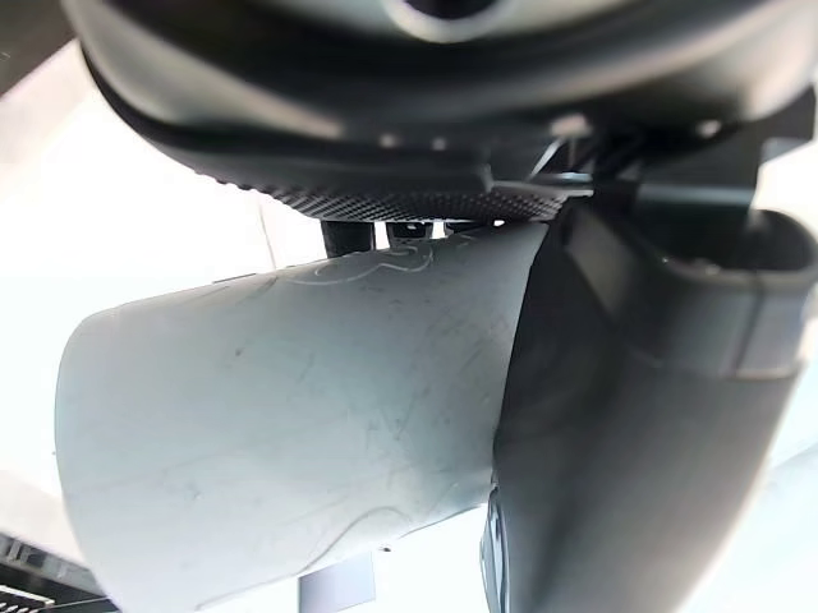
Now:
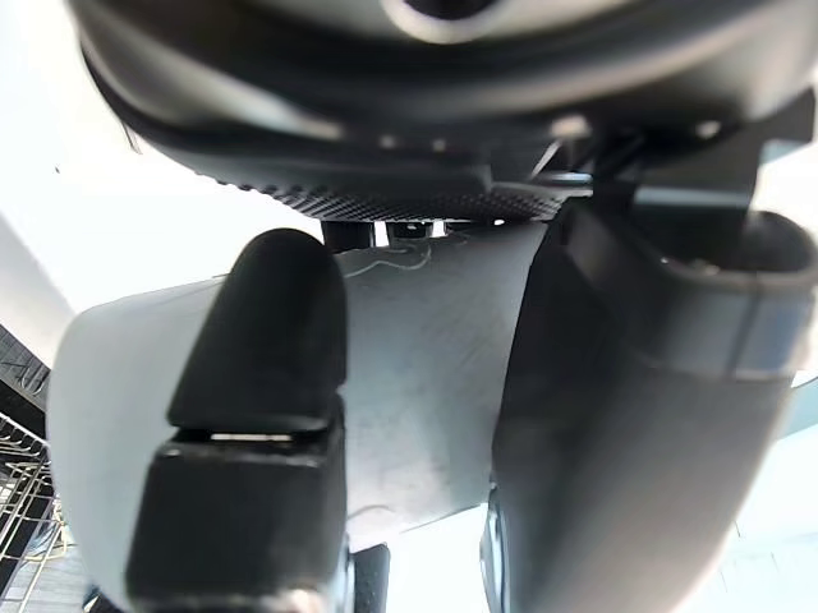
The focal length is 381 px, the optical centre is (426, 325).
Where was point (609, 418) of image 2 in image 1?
on the gripper
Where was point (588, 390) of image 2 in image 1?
on the gripper
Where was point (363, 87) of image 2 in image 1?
on the gripper
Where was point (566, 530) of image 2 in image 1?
on the gripper
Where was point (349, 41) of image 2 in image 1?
on the gripper
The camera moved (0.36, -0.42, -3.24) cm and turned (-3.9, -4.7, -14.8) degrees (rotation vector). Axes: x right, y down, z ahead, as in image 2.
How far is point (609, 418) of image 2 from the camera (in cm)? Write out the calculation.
Match in image 1: it moves with the camera, so can't triangulate
Depth ≈ 4.8 cm
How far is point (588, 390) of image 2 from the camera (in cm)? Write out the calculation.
Match in image 1: it moves with the camera, so can't triangulate
Depth ≈ 5.0 cm
